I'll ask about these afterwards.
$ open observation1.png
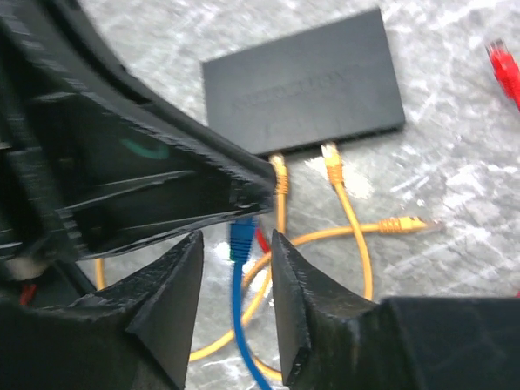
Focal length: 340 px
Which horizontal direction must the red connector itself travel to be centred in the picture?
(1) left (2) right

1

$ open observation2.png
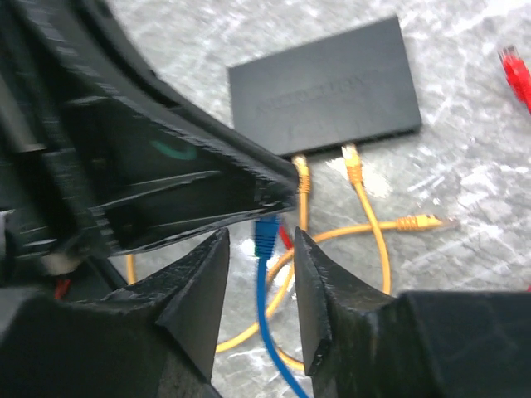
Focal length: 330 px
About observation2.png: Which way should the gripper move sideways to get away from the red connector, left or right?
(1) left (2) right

1

